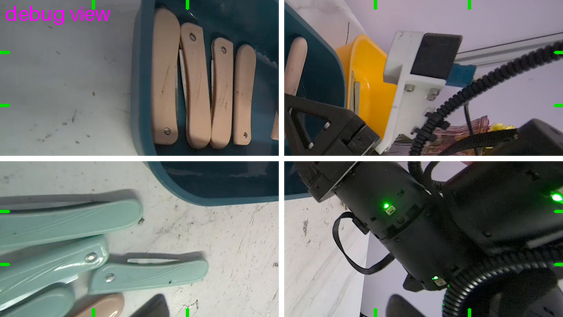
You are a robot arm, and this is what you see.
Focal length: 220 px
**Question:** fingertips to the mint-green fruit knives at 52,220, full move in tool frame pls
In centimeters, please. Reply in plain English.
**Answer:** About 14.7 centimeters left, 0.5 centimeters up and 5.3 centimeters forward.

